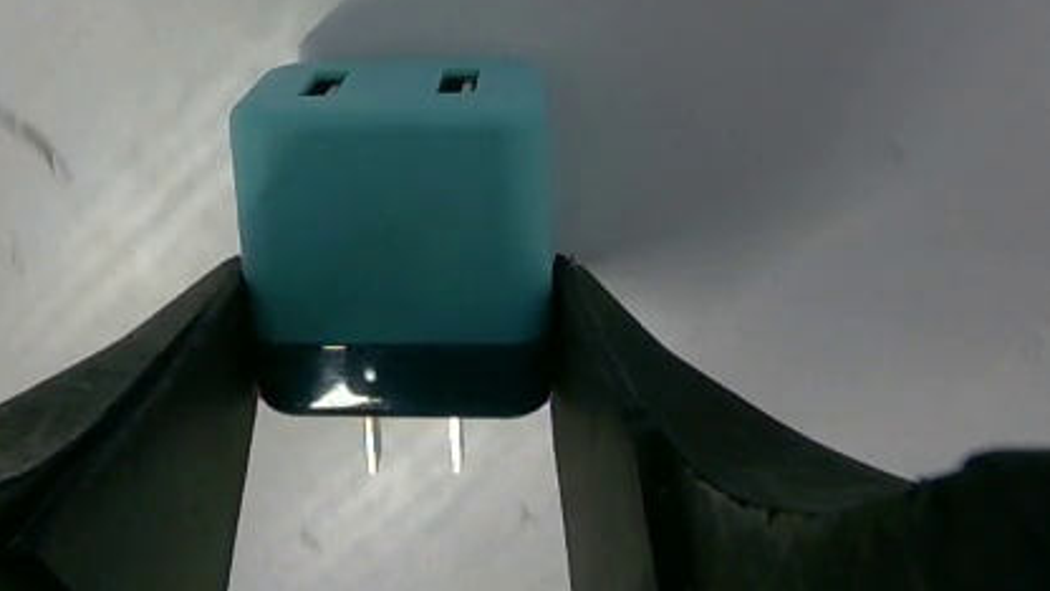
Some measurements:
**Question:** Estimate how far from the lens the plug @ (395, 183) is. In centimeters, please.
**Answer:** Around 12.0 centimeters.

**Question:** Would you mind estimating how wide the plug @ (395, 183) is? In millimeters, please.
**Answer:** roughly 39 millimeters

